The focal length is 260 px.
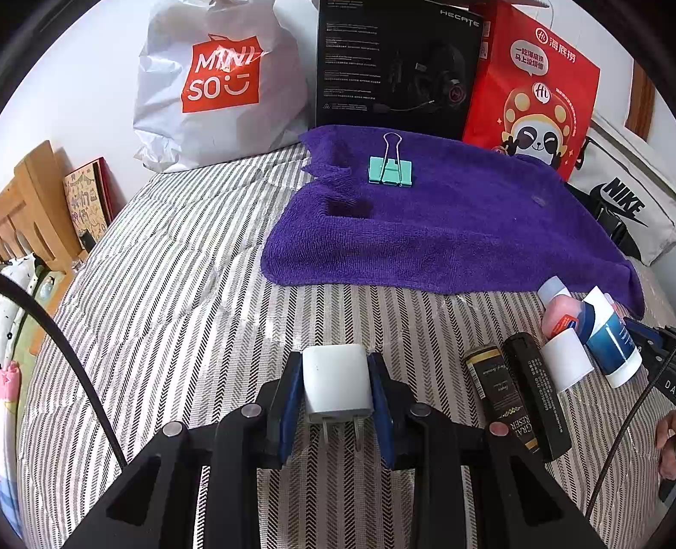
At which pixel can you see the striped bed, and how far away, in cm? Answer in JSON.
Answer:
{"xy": [176, 296], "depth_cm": 14.7}

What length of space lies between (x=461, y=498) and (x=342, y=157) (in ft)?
0.875

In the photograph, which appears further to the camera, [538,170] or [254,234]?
[538,170]

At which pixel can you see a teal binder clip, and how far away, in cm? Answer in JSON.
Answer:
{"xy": [390, 170], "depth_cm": 23.6}

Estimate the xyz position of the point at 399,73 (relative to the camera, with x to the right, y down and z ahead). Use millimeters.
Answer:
(77, -254, 253)

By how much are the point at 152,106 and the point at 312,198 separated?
0.873 ft

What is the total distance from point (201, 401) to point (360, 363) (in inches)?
3.13

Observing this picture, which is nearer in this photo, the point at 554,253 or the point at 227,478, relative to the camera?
the point at 227,478

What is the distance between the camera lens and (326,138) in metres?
0.242

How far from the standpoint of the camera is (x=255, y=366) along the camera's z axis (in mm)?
120

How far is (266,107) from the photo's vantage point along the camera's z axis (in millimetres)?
243

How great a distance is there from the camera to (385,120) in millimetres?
303

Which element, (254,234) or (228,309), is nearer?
(228,309)

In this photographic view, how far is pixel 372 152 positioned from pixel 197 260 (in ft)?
0.717

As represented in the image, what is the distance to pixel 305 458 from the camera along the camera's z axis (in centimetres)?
9.1

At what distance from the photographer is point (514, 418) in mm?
91

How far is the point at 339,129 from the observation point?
27.1 centimetres

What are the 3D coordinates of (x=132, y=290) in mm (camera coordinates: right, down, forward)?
(-149, 8, 149)

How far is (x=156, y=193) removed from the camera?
244mm

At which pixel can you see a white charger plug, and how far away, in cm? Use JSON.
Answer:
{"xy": [337, 380], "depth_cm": 9.6}
